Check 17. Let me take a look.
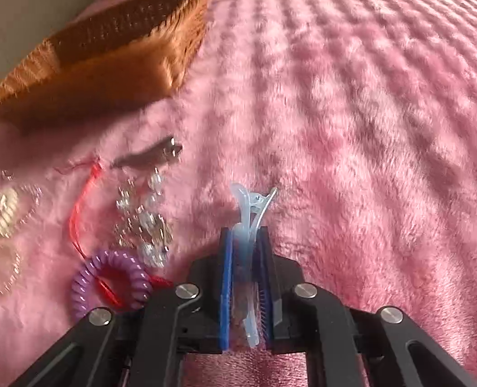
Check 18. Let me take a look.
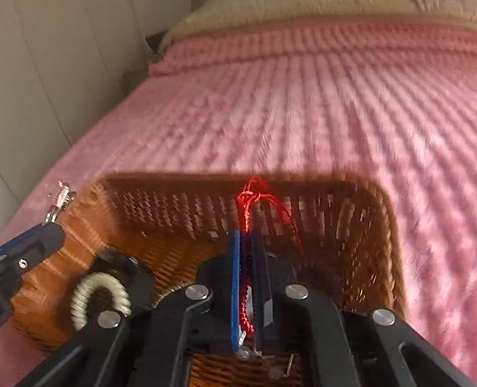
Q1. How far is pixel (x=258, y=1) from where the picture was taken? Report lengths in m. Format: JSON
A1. {"answer_m": 0.835}

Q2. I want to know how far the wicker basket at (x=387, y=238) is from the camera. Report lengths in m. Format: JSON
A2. {"answer_m": 0.150}

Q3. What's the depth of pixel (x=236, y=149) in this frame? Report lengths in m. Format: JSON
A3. {"answer_m": 0.375}

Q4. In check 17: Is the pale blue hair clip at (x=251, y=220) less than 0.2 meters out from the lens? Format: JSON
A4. {"answer": true}

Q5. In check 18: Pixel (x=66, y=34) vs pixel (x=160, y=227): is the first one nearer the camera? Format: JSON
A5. {"answer": false}

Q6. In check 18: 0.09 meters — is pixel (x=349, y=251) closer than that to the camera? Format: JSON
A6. {"answer": false}

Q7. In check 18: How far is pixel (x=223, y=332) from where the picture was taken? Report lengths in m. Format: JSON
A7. {"answer_m": 0.078}

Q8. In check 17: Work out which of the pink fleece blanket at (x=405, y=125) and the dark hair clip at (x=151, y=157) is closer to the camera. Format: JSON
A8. {"answer": "pink fleece blanket"}

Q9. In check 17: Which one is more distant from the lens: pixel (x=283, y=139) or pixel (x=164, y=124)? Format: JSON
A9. {"answer": "pixel (x=164, y=124)"}

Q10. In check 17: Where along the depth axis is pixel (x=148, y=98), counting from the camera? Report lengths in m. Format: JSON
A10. {"answer_m": 0.205}

